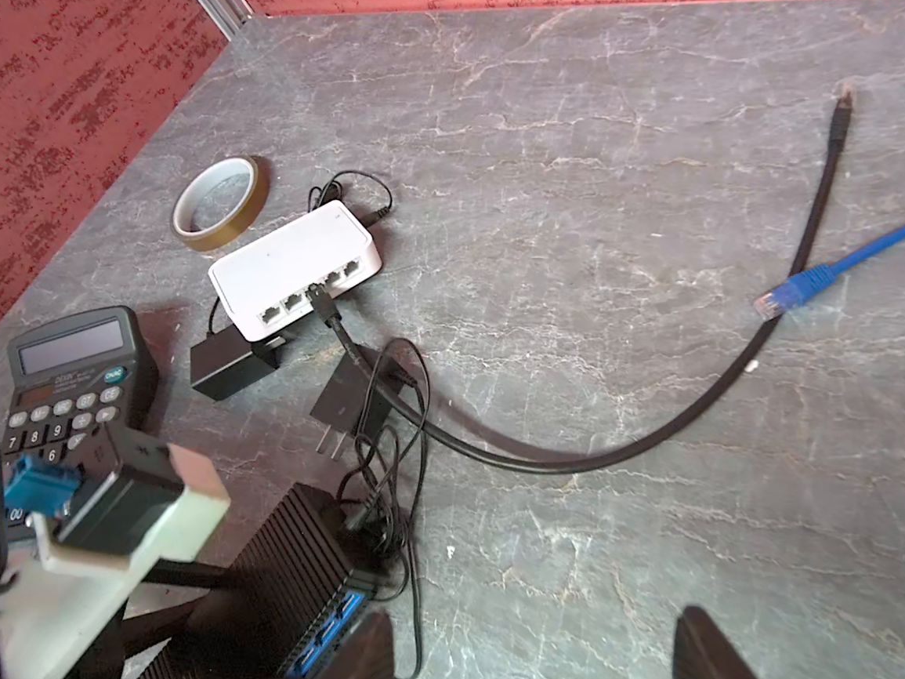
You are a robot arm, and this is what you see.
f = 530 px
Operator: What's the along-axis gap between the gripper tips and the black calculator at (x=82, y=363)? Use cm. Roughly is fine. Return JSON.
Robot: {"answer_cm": 29}
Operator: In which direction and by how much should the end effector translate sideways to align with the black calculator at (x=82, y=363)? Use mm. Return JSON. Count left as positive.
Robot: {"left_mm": 328}
